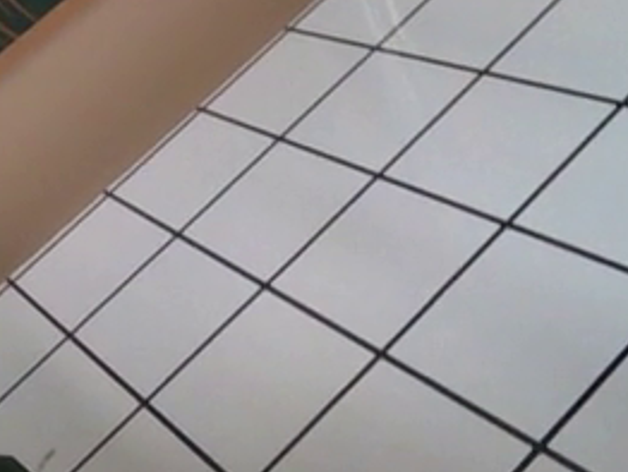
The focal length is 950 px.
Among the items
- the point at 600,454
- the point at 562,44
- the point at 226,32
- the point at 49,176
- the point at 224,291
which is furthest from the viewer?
the point at 226,32

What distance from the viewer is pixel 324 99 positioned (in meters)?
0.685

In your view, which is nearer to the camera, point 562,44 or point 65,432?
point 65,432

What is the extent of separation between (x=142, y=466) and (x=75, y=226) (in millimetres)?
252

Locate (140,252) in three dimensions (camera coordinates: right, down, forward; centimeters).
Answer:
(-11.9, 1.1, 64.2)

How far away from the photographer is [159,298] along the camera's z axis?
60.0 cm

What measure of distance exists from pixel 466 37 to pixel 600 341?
0.281 meters

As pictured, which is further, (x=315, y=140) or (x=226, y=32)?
(x=226, y=32)

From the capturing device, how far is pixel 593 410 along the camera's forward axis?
0.431m

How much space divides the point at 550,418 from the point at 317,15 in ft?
1.428

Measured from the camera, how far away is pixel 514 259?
1.674 feet

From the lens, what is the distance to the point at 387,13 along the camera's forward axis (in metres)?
0.733

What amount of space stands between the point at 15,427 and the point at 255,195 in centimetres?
21.8

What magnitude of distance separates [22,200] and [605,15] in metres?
0.442

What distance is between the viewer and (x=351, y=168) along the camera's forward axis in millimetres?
616

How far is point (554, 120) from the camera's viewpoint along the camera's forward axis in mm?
573

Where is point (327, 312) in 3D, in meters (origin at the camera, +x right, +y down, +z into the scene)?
(0.006, 0.043, 0.534)

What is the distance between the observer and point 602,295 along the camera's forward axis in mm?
474

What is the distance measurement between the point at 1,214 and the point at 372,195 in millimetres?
321

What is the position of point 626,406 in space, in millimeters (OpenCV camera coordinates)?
(131, 73, 427)

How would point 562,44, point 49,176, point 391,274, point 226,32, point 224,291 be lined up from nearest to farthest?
point 391,274, point 224,291, point 562,44, point 49,176, point 226,32

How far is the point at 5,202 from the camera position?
2.420 feet

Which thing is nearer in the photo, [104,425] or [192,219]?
[104,425]
